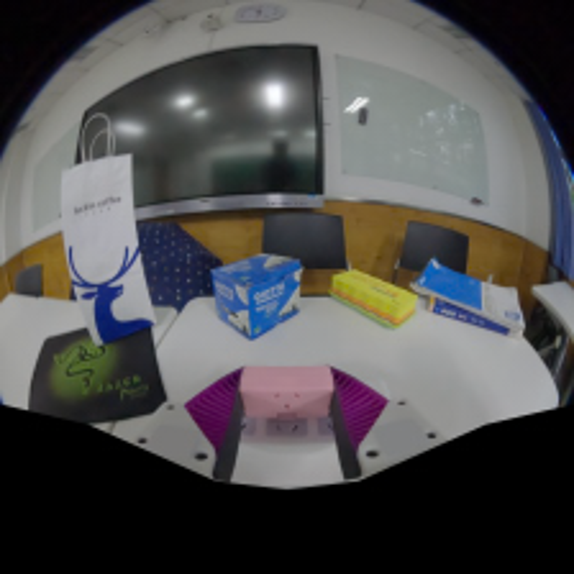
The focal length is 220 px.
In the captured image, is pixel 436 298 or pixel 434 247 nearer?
pixel 436 298

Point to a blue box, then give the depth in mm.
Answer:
(254, 295), 297 mm

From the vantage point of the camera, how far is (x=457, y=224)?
1.377 m

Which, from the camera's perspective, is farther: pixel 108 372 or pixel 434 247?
pixel 434 247

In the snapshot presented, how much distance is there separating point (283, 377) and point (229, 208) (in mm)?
1195

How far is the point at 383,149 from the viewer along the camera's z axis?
116.3cm

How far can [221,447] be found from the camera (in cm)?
6.9

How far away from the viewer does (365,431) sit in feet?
0.253

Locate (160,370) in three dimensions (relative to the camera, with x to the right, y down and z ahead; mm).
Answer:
(-167, 111, 244)

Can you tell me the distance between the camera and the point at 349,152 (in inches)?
46.52

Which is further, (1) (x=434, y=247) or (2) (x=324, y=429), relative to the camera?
(1) (x=434, y=247)

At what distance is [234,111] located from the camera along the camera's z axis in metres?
0.931

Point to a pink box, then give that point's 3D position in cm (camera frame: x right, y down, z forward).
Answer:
[285,398], at (-0.1, 7.1, 13.0)

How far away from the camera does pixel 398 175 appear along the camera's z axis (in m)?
1.245

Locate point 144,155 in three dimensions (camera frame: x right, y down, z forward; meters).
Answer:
(-0.875, -0.804, 0.978)

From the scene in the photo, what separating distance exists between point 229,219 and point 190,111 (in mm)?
755

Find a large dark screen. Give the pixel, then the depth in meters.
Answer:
[216, 126], 0.966 meters

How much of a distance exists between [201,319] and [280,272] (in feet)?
0.551

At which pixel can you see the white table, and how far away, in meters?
[436, 347], 0.283 meters

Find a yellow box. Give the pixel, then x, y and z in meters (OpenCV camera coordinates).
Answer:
(375, 298), at (0.148, 0.021, 0.357)

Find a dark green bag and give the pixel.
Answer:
[98,367]

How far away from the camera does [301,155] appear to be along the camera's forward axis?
107.7 cm

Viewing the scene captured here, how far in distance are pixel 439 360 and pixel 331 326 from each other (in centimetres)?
18.3
